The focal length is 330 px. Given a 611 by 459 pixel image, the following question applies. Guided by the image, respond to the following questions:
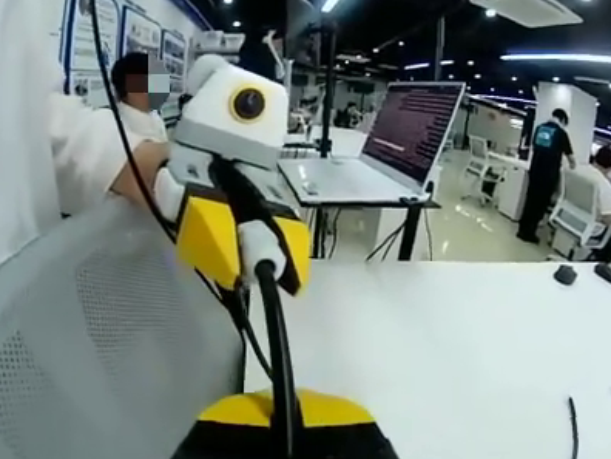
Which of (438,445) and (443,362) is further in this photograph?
(443,362)

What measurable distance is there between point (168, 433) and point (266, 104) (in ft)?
0.919

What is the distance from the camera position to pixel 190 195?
15.3 cm

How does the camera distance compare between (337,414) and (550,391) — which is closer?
(337,414)

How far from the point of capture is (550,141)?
256.3cm

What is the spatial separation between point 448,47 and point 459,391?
5.963 m

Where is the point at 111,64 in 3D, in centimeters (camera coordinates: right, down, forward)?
(-148.4, -131.4, 196.3)

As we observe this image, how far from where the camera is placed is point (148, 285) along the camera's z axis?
0.276 metres

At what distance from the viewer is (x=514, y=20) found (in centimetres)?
256.6

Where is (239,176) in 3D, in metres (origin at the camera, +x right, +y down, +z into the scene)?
(-0.041, -0.033, 0.199)

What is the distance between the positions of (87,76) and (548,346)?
260.3 centimetres

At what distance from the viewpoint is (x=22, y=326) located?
0.452 ft

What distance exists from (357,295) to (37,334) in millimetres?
482

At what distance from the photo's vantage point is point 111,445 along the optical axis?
0.167m

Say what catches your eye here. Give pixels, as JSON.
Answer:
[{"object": "cable gland", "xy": [259, 252]}]

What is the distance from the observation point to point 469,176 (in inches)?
179.69

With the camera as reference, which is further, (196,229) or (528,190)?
(528,190)

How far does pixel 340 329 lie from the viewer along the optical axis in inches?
18.25
